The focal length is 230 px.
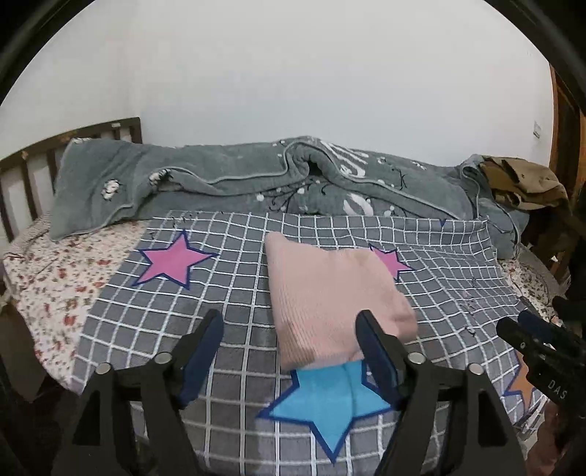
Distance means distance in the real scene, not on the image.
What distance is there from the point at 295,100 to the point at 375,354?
983 mm

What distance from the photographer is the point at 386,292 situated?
0.301 m

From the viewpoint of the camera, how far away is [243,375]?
24.5 centimetres

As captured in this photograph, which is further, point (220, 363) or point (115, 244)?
point (115, 244)

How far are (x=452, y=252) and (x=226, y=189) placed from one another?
0.668 metres

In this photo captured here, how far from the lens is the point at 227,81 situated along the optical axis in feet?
2.436

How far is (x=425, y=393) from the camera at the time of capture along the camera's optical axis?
5.4cm

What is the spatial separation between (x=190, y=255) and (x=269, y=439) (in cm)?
36.4

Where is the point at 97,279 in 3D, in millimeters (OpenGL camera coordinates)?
(-391, -51, -333)

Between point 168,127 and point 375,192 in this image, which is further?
point 168,127

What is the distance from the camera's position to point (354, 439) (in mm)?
192

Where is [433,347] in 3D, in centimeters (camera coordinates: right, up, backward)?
(22.2, -14.3, -27.4)

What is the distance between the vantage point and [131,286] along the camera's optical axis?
336 mm

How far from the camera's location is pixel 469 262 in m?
0.482

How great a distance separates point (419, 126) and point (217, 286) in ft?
3.344

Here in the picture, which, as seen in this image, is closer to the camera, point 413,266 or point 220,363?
point 220,363

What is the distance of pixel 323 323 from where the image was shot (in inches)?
10.23

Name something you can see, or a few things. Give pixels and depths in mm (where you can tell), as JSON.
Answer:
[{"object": "floral sheet", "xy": [55, 278]}, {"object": "grey checked cloth", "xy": [234, 322], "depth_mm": 312}, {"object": "wooden headboard", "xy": [22, 171]}, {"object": "rumpled grey-green blanket", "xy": [256, 182], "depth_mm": 583}, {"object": "pink ribbed garment", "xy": [330, 297], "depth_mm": 302}, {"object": "brown garment", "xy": [524, 182]}]
